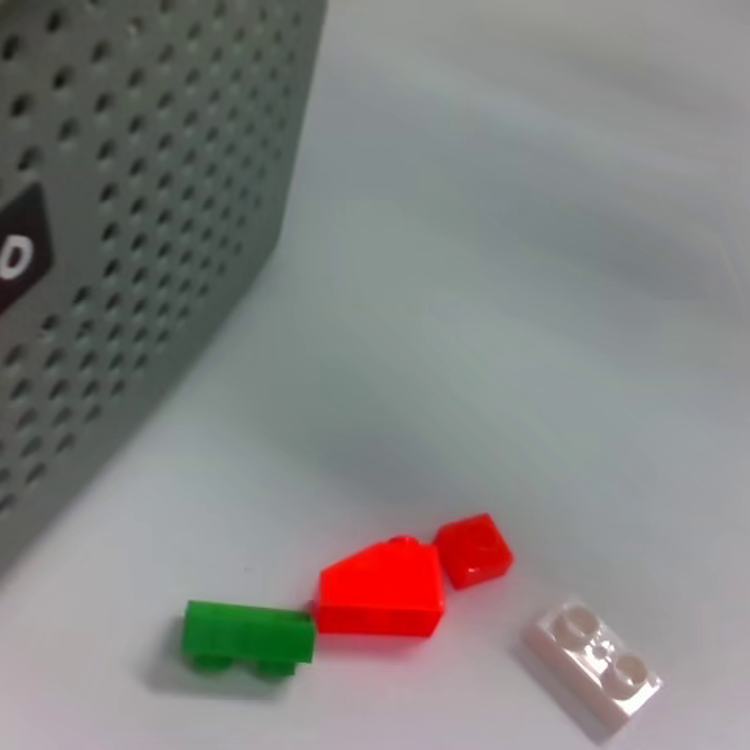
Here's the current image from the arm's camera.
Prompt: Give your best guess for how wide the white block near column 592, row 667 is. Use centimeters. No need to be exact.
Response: 2 cm.

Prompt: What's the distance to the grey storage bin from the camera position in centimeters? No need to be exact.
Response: 17 cm.

